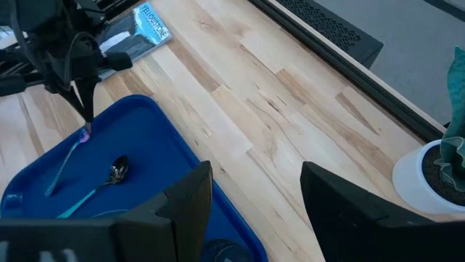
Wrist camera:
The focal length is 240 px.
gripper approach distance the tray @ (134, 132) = 14.4 inches.
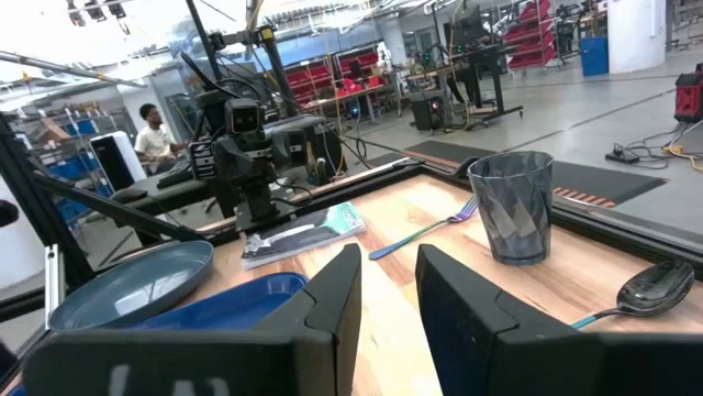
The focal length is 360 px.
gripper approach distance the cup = 10.2 inches.
